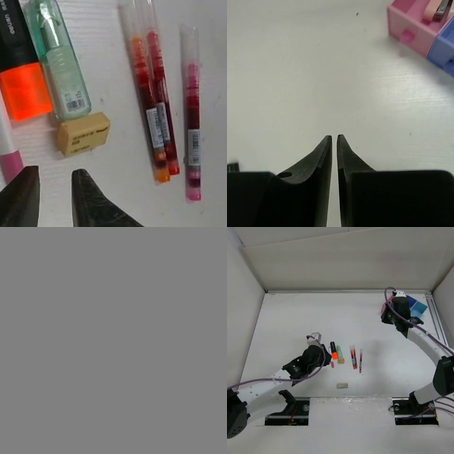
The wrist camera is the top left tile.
What's the depth of the pink pen @ (191, 116) in this frame?
A) 15.0 centimetres B) 3.9 centimetres C) 29.4 centimetres D) 7.7 centimetres

C)

For this image, determine the depth of the yellowish eraser @ (83, 133).
A) 23.3 centimetres B) 67.8 centimetres C) 39.8 centimetres D) 115.4 centimetres

A)

Give the true size of the yellowish eraser @ (83, 133) along its longest axis.
A) 2.2 centimetres B) 3.6 centimetres

B)

